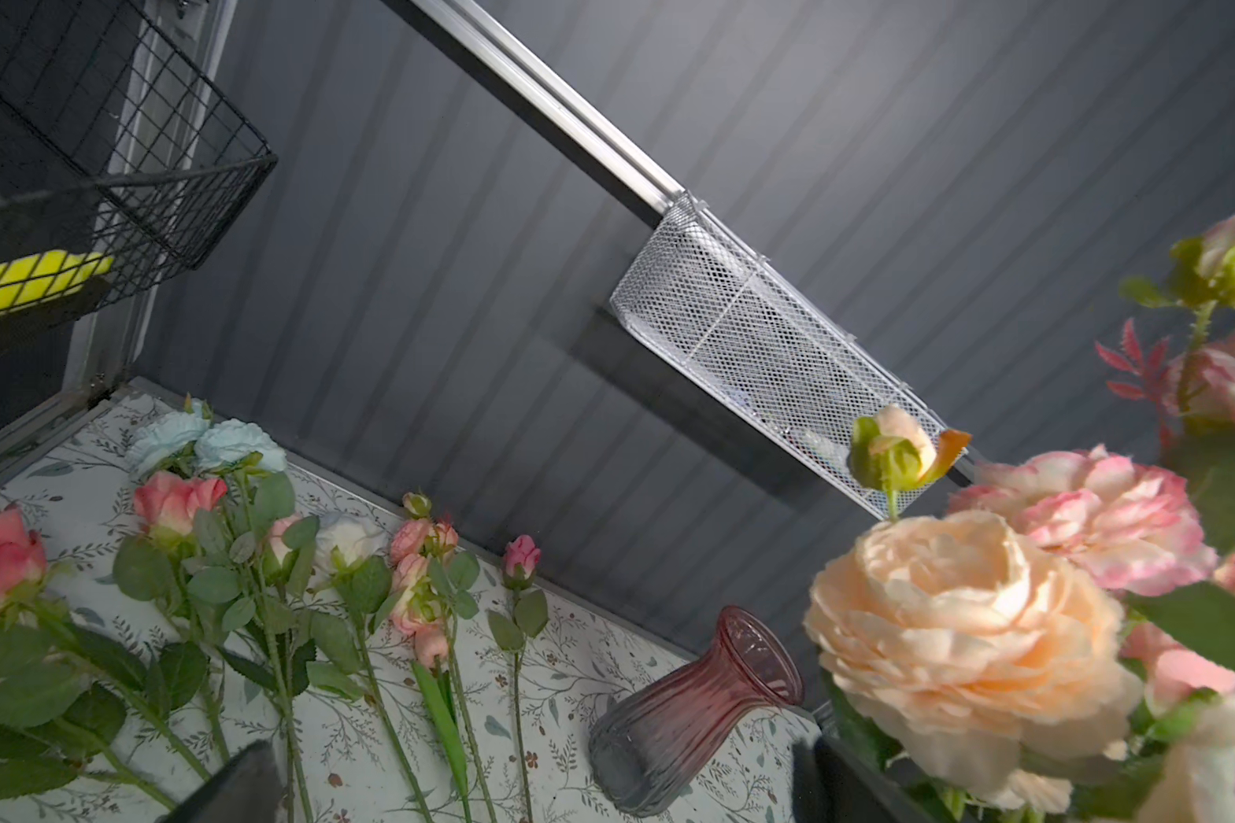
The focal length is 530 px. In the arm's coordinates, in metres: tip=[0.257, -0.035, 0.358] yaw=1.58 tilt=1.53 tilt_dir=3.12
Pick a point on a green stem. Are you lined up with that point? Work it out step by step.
Green stem: pixel (384, 716)
Going straight down, the gripper lands: below the image
Error right in the image ≈ 0.059 m
Error up in the image ≈ 0.249 m
Image right, in the arm's axes = (cos(yaw), sin(yaw)) = (cos(1.58), sin(1.58)) = (-0.009, 1.000)
Image up, in the arm's axes = (-sin(yaw), cos(yaw)) = (-1.000, -0.009)
Move = error right * image right + error up * image up = 0.059 * (-0.009, 1.000) + 0.249 * (-1.000, -0.009) = (-0.250, 0.057) m
Goal = tip + move = (0.257, -0.035) + (-0.250, 0.057) = (0.007, 0.022) m
Distance to move = sqrt((-0.250)^2 + 0.057^2) = 0.256 m
Lined up (within 0.02 m)? 0.256 >= 0.02, so no
